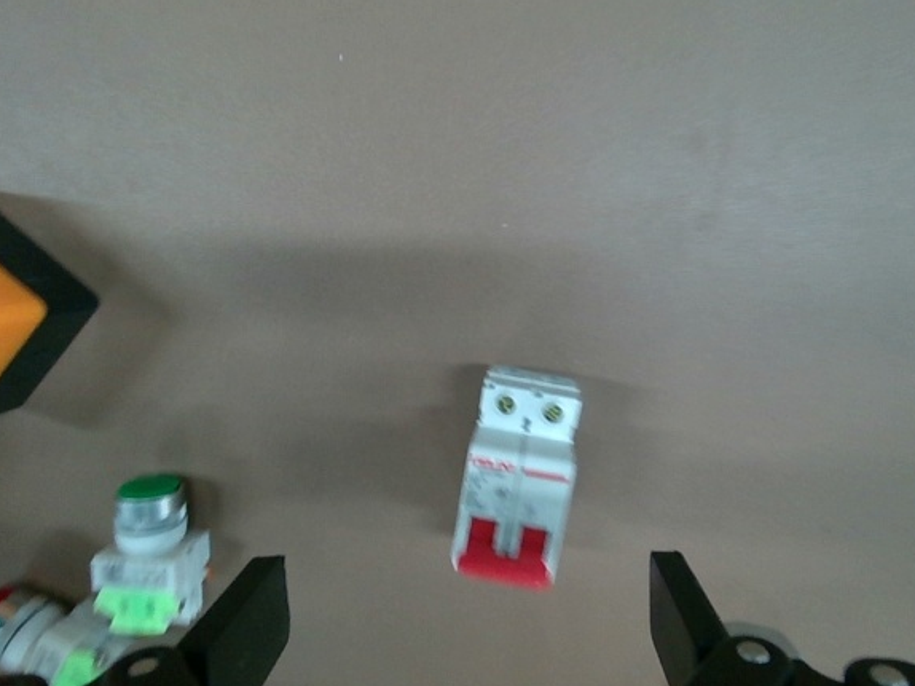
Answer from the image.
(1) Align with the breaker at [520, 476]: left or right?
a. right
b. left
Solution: a. right
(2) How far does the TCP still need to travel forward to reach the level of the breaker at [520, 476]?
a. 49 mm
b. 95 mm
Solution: a. 49 mm
